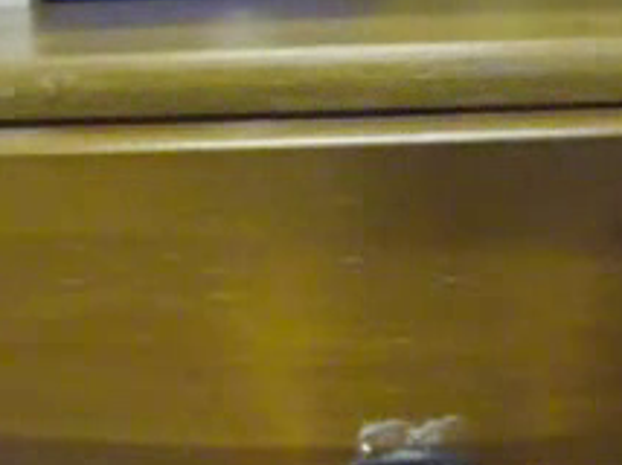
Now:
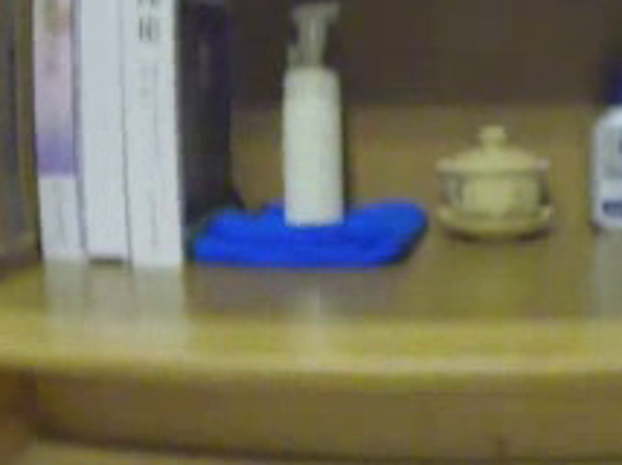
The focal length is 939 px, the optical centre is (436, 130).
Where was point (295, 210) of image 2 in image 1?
out of view
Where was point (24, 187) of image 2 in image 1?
out of view
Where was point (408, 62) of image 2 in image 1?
out of view
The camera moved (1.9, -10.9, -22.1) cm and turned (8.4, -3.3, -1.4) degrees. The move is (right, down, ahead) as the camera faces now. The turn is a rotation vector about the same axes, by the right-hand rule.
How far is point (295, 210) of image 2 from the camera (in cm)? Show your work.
Match in image 1: out of view, so can't triangulate
Depth ≈ 71.0 cm
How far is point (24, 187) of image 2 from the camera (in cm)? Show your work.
Match in image 1: out of view, so can't triangulate
Depth ≈ 60.4 cm
